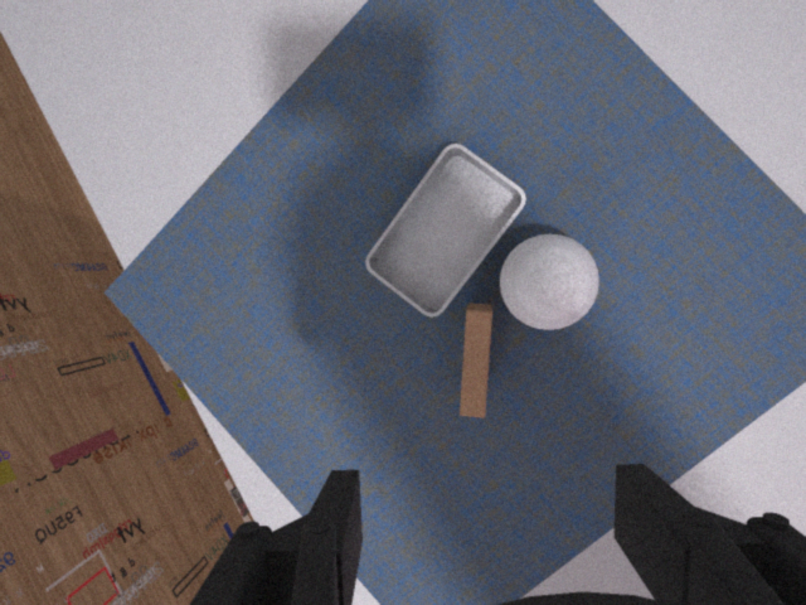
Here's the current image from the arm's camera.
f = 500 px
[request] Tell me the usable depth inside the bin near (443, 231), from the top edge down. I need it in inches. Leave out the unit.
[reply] 0.8
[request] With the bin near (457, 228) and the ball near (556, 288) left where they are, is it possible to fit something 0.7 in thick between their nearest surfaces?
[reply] no
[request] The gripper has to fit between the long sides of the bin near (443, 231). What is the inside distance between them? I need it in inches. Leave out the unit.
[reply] 1.8
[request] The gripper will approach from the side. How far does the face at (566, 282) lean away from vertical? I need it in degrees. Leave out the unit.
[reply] 78
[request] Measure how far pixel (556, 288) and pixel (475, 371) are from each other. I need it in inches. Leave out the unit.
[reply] 2.2
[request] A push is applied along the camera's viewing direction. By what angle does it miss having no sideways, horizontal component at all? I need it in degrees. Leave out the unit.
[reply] 10
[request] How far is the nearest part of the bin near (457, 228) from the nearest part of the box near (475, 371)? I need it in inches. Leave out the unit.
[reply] 0.3
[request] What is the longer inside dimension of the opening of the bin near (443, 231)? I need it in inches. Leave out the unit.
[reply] 3.0
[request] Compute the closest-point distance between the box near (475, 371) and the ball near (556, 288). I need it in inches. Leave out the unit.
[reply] 0.3
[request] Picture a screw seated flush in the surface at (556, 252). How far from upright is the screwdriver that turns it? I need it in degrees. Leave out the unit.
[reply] 39
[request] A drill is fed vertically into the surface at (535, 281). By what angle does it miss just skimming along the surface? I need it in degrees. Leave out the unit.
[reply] 69
